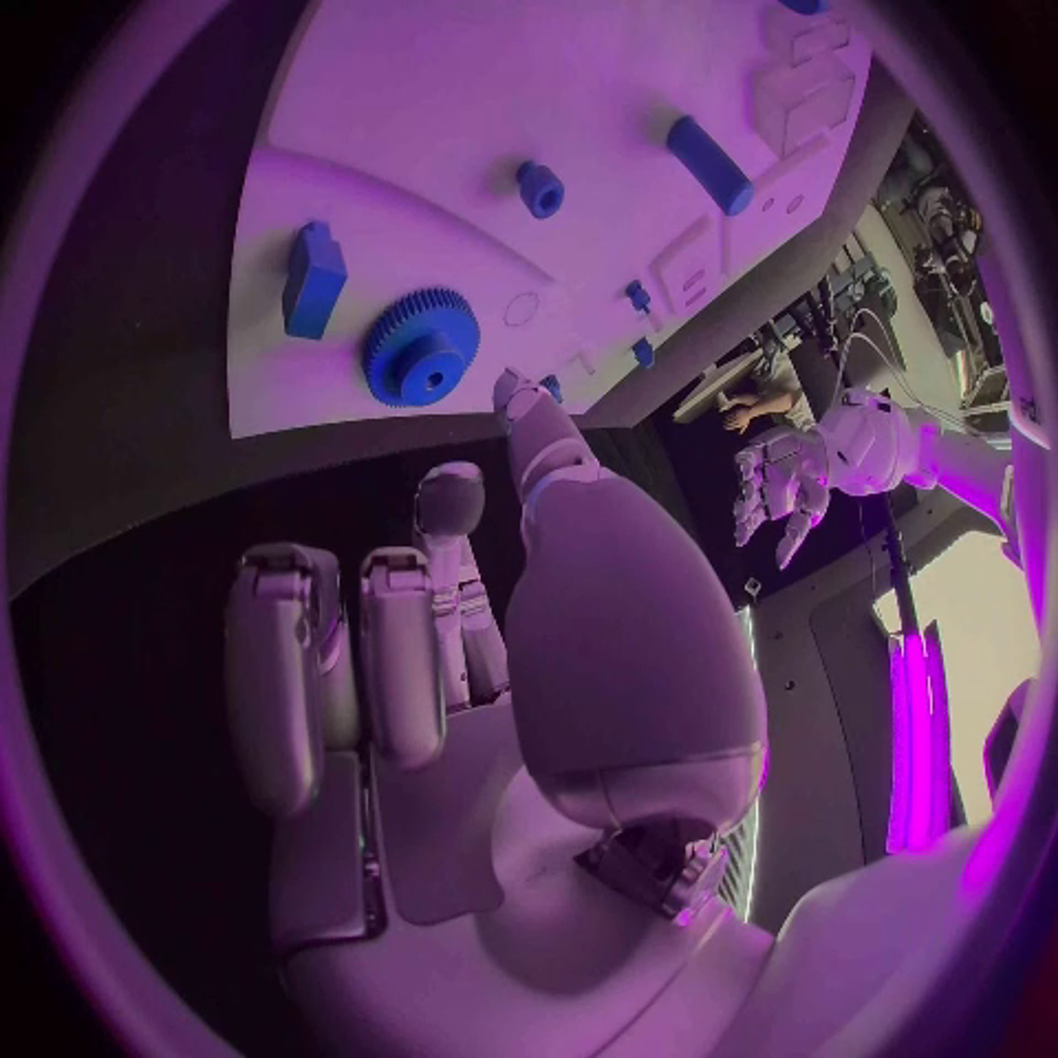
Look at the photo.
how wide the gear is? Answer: 5.8cm.
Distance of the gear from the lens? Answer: 12.0cm.
